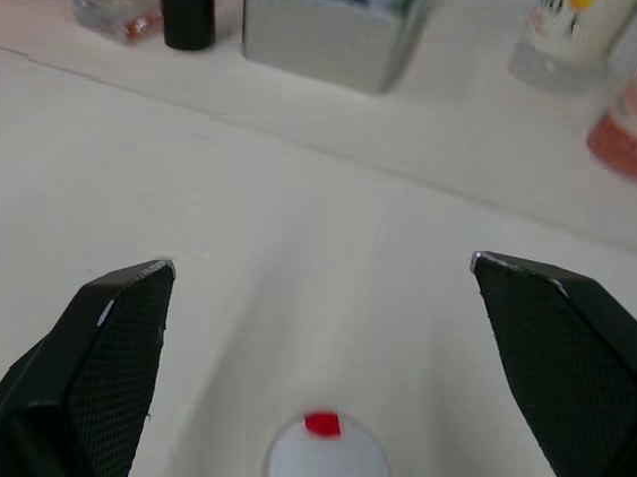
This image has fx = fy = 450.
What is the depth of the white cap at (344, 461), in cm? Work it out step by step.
Actual size ≈ 3.8 cm
Edges: (265, 461), (387, 461)
Apparent size = 387 - 265 = 122 px
Depth = focal length × actual size / apparent size = 450 × 3.8 / 122 = 14.0 cm
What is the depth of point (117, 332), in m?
0.070
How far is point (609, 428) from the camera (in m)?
0.062
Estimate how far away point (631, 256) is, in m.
0.228
